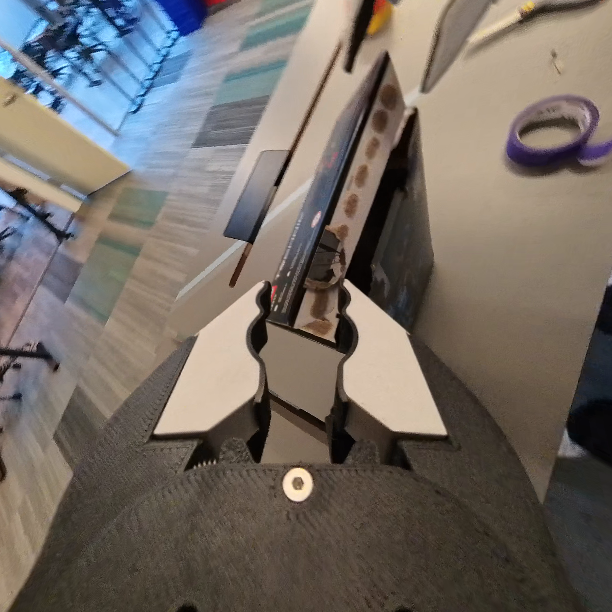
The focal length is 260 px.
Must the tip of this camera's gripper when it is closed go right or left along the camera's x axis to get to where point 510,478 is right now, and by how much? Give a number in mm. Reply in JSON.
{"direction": "right", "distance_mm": 44}

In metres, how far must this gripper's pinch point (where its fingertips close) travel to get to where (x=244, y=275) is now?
0.459

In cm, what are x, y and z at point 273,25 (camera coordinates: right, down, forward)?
(-29.6, -254.8, 232.8)

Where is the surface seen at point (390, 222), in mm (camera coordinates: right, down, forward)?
(65, -64, 198)

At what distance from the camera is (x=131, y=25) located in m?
3.622

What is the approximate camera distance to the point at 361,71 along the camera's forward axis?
60.1cm

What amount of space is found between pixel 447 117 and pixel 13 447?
383.2 centimetres

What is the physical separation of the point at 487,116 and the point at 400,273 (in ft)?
1.335

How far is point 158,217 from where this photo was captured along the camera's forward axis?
2280mm

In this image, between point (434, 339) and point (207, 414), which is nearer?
point (207, 414)

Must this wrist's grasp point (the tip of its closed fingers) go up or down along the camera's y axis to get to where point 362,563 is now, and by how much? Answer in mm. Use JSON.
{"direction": "down", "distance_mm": 55}

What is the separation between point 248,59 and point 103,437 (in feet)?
10.758

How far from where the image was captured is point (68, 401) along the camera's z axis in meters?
2.138

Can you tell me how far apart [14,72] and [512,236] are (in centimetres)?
587.6

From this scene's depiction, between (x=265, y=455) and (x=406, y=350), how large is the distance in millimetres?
497

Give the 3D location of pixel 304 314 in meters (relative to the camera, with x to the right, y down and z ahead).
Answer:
(-0.001, 0.005, 0.149)

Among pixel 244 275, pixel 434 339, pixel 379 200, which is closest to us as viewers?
pixel 379 200

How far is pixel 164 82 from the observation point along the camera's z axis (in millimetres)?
3093

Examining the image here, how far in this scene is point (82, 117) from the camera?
13.729ft

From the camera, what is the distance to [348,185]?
0.156m

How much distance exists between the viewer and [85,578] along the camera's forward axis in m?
0.040

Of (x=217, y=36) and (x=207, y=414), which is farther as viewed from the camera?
(x=217, y=36)

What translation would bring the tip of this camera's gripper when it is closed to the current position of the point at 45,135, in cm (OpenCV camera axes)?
(-242.0, -157.3, 223.5)

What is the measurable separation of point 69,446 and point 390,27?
2.983 metres

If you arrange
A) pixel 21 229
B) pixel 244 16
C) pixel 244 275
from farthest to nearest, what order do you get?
pixel 21 229
pixel 244 16
pixel 244 275

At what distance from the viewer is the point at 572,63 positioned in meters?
0.401

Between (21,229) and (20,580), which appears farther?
(21,229)
